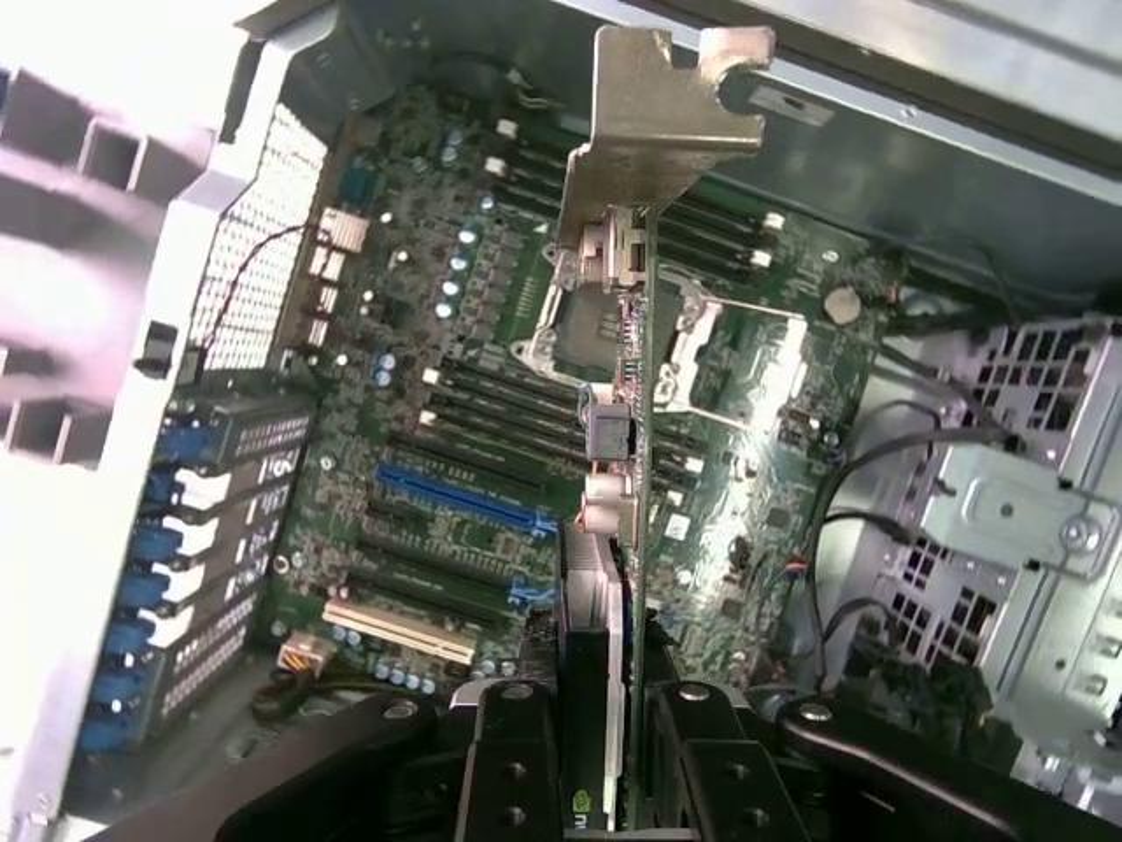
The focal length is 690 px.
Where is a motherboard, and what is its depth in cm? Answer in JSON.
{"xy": [453, 355], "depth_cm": 37.8}
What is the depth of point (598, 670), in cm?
12.1
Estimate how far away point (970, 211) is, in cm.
29.1
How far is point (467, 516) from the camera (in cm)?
38.7
